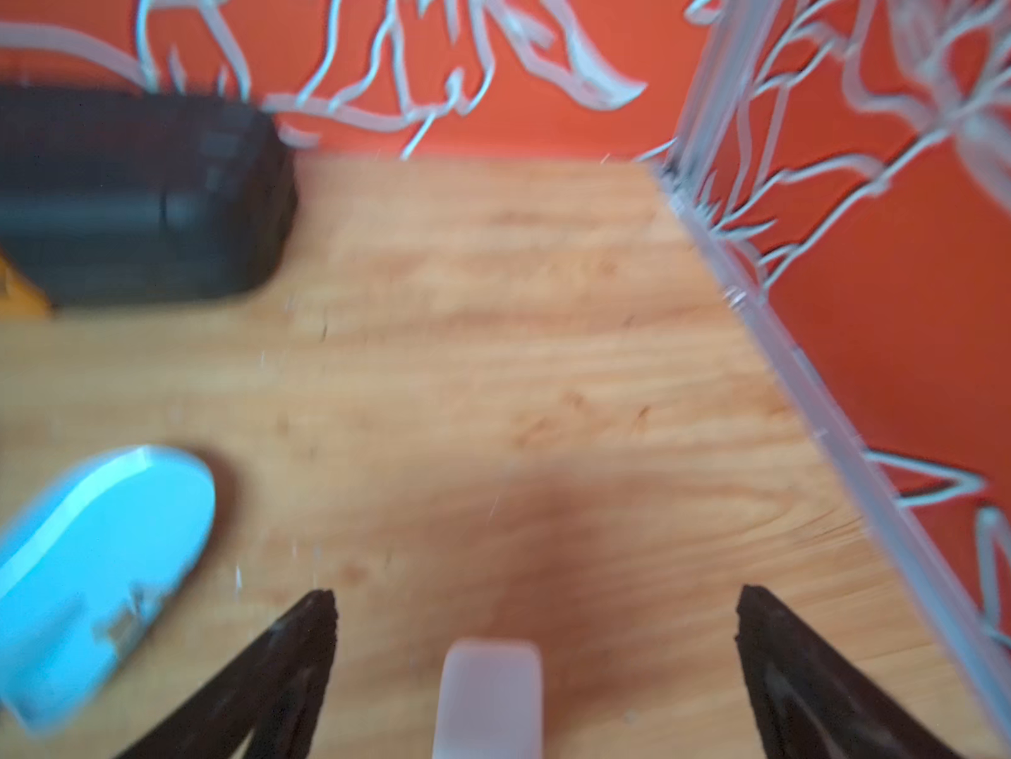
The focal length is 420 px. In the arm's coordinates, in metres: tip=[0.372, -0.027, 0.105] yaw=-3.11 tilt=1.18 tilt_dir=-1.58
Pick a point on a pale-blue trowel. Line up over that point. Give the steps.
Pale-blue trowel: at (59, 596)
Spot straight below the gripper: (518, 666)
Offset right in the image ≈ -0.178 m
Offset up in the image ≈ 0.020 m
Image right, in the arm's axes = (cos(yaw), sin(yaw)) = (cos(-3.11), sin(-3.11)) = (-1.000, -0.032)
Image up, in the arm's axes = (-sin(yaw), cos(yaw)) = (0.032, -1.000)
Move = offset right · image right + offset up · image up = -0.178 · (-1.000, -0.032) + 0.020 · (0.032, -1.000) = (0.179, -0.014) m
Target = tip + move = (0.372, -0.027) + (0.179, -0.014) = (0.551, -0.041) m
Distance to move = √(0.179² + (-0.014)²) = 0.180 m
Lined up already (within 0.02 m)? 0.180 ≥ 0.02, so no
